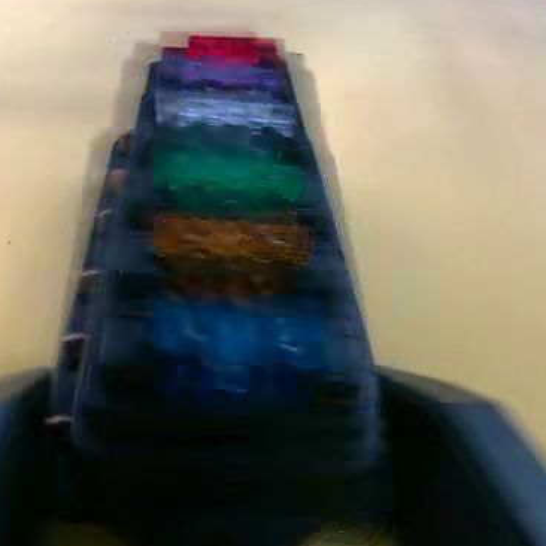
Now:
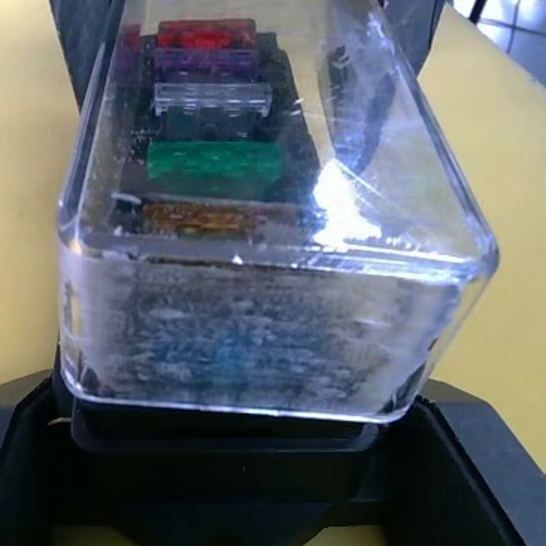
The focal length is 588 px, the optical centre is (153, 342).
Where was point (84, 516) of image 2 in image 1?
on the gripper
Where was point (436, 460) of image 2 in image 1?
on the gripper
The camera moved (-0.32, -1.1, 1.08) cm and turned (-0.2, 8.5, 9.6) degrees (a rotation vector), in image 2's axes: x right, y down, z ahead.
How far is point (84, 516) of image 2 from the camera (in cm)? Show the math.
Same point in image 1: it moves with the camera, so can't triangulate
Depth by eye: about 8.2 cm
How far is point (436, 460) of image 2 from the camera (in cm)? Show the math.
Same point in image 1: it moves with the camera, so can't triangulate
Depth by eye: about 7.0 cm
